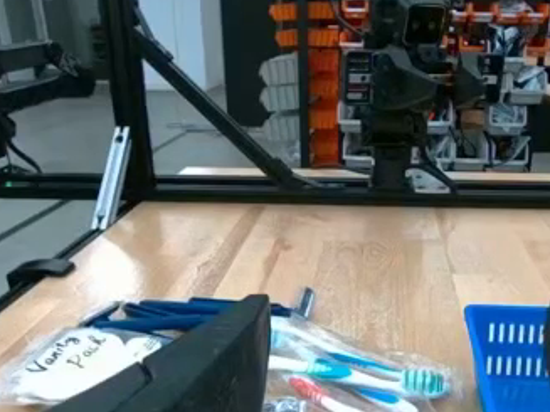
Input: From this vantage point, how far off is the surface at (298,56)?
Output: Roughly 105.8in
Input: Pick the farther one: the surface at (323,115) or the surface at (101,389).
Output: The surface at (323,115)
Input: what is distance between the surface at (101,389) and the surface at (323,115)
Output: Roughly 107.1in
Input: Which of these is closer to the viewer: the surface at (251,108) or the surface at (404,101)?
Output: The surface at (404,101)
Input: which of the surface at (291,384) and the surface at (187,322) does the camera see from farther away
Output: The surface at (187,322)
